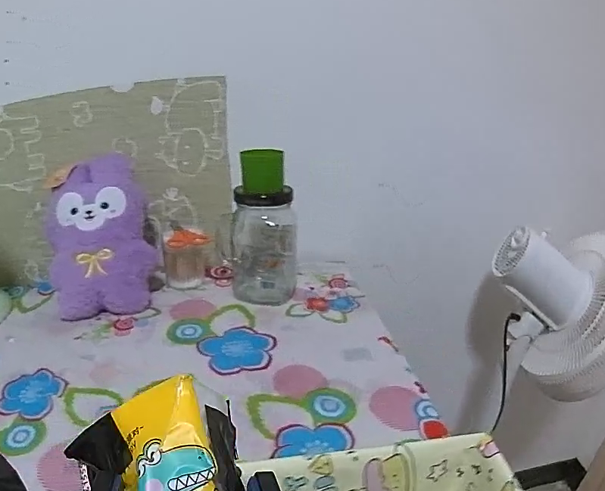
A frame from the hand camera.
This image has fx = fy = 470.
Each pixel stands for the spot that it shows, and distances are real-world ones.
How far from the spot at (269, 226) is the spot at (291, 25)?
30.3 cm
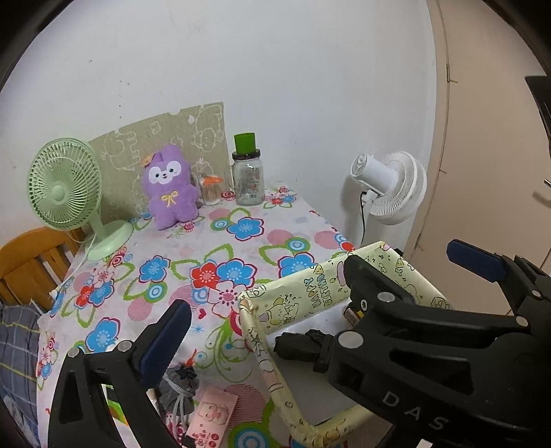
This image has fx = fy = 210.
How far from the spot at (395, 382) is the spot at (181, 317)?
9.9 cm
